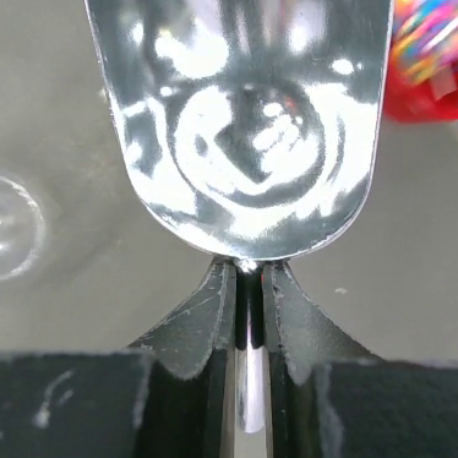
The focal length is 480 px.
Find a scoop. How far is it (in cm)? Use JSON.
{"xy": [239, 11], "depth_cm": 10.4}
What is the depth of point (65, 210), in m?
0.253
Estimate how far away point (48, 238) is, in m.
0.253
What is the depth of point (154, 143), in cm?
11.3
